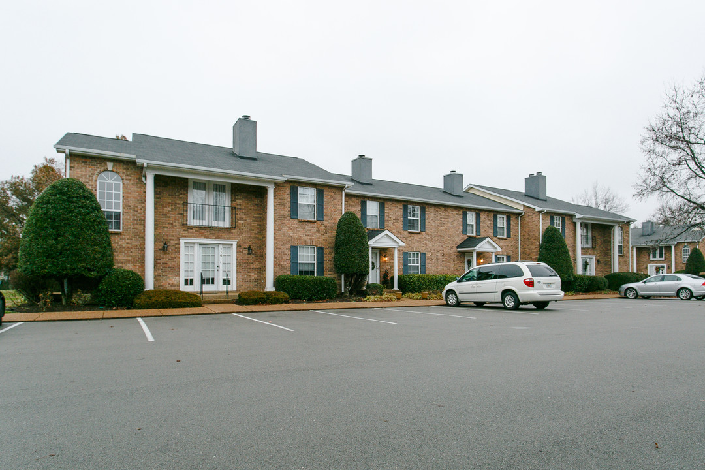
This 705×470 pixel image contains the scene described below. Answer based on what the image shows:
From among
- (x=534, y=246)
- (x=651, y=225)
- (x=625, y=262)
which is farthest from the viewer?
(x=651, y=225)

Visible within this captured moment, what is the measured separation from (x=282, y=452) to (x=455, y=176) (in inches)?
1036

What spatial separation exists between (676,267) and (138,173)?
45977 mm

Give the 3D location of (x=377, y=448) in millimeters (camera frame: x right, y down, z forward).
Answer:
(190, 1612, 3408)

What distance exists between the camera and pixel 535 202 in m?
30.3

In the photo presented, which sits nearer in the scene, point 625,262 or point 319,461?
point 319,461

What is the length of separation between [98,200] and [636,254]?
48.0 metres

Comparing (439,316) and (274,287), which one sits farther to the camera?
(274,287)

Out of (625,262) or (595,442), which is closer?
(595,442)

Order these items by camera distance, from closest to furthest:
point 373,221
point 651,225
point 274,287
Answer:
point 274,287, point 373,221, point 651,225

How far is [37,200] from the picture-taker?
13602 millimetres

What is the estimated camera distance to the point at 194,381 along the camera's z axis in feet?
17.8

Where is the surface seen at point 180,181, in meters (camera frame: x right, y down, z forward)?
(-6.63, -2.08, 17.42)

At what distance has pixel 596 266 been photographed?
31828 mm

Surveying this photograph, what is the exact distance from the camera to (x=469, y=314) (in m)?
14.0

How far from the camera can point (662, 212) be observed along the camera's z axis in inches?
1131

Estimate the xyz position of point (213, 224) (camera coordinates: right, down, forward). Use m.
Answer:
(-5.54, -0.43, 18.05)

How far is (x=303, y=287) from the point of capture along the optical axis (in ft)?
59.4

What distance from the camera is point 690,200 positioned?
27.8 meters

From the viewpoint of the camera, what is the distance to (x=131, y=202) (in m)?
16.2

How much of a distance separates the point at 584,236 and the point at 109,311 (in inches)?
1166

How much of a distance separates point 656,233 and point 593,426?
50768mm

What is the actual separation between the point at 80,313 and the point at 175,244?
16.2ft
